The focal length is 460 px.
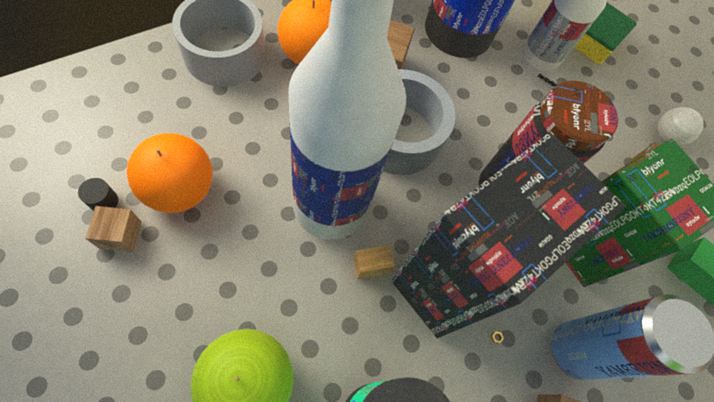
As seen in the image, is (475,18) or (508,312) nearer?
(508,312)

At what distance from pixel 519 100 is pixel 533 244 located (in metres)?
0.316

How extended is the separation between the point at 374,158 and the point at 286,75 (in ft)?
0.845

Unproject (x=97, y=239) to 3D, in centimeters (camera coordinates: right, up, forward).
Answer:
(-22.4, -3.3, 39.5)

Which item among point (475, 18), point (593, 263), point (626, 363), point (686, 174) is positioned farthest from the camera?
point (475, 18)

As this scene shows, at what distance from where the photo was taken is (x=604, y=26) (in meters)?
0.563

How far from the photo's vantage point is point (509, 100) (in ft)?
1.780

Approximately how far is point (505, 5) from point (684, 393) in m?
0.422

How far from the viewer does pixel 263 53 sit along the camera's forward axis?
511 millimetres

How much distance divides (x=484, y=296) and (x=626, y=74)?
443 mm

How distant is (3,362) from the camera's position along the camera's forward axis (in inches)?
14.87

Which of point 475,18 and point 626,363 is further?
point 475,18

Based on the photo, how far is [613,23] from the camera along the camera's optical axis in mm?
566

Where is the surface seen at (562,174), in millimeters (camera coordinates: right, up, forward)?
(134, 17, 298)

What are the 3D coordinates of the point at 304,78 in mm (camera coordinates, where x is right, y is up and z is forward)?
(-31, 72, 270)

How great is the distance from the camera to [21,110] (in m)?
0.467

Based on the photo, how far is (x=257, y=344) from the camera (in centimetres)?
34.6

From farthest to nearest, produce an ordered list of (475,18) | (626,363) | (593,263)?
(475,18) → (593,263) → (626,363)

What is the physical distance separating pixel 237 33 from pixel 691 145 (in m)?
0.554

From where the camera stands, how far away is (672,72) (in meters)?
0.590

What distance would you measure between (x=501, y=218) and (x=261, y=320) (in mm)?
240

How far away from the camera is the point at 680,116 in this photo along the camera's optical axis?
512 millimetres

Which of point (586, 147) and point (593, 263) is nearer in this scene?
point (586, 147)
